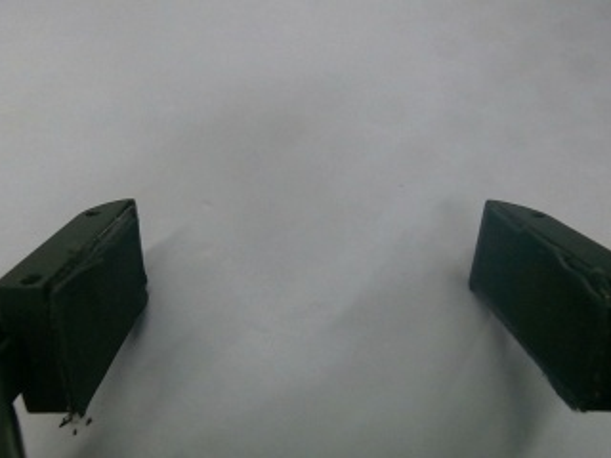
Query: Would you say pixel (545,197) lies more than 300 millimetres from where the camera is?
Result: Nope.
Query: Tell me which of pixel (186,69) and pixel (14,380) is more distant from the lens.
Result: Pixel (186,69) lies farther out.
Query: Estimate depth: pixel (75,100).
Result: About 123 millimetres.
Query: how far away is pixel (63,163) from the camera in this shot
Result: Somewhere near 114 millimetres.
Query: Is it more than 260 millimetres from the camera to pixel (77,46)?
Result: Nope.
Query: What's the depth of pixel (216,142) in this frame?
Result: Maybe 120 millimetres.
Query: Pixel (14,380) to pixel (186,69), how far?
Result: Around 103 millimetres.
